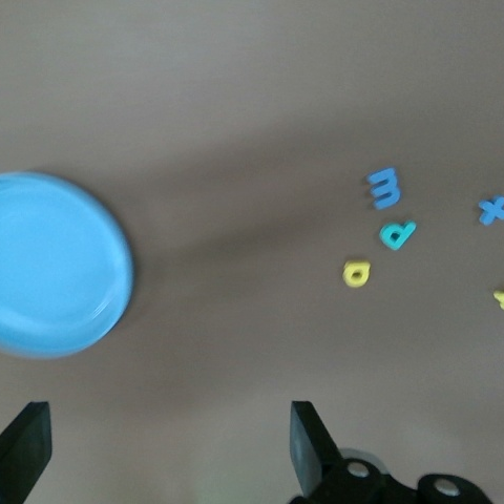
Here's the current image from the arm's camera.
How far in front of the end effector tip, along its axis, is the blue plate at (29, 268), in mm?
about 262 mm
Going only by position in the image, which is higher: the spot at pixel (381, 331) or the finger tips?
the spot at pixel (381, 331)
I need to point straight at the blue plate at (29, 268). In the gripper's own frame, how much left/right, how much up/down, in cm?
left by 16.5 cm and up by 2.7 cm
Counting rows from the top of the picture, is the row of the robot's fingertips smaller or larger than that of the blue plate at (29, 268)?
larger
